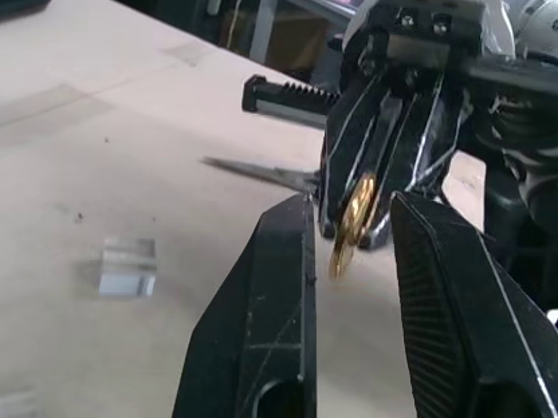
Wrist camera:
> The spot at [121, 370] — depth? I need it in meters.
0.251
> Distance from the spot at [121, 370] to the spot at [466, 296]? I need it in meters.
0.217
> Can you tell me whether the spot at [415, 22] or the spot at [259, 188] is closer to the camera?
spot at [415, 22]
